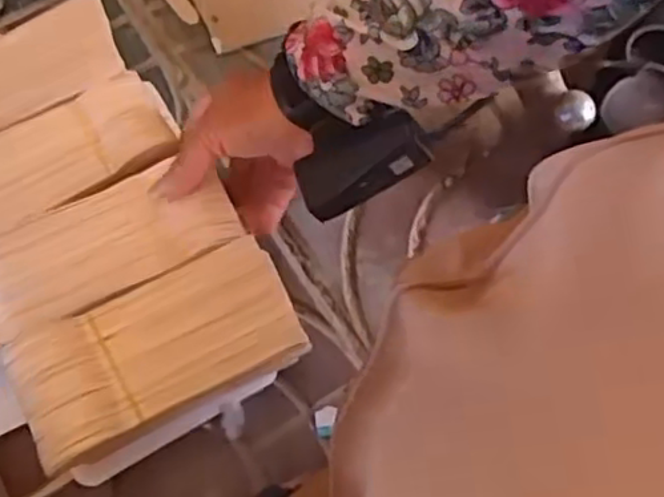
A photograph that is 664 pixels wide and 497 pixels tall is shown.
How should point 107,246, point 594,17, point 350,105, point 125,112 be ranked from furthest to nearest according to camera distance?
point 125,112, point 107,246, point 350,105, point 594,17

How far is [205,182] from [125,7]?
0.958ft

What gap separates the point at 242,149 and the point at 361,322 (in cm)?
18.4

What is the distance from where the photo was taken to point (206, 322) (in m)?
0.473

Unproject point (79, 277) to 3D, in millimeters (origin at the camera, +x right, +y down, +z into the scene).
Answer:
(-159, 18, 507)

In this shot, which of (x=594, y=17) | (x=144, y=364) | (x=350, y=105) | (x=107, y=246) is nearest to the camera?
(x=594, y=17)

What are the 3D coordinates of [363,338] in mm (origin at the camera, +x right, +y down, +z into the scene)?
(23, 65, 593)

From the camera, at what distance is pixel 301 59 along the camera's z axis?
1.366 ft

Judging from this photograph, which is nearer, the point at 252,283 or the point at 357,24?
the point at 357,24

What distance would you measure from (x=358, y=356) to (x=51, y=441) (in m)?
0.231

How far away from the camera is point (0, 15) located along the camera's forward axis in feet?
2.318

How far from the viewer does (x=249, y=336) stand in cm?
47.4

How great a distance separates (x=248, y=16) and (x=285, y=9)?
0.110 ft

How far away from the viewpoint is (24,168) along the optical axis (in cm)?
56.8

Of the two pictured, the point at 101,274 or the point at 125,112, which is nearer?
the point at 101,274

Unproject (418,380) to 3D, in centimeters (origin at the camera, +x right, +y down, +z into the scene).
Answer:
(1.7, 2.6, 15.7)

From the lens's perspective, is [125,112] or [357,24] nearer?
[357,24]

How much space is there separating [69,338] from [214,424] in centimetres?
14.4

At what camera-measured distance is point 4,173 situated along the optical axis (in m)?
0.566

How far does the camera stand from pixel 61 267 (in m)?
0.509

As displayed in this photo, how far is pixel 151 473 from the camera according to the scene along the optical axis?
0.578m

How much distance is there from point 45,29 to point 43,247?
18.8 cm

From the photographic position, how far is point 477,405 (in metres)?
0.140
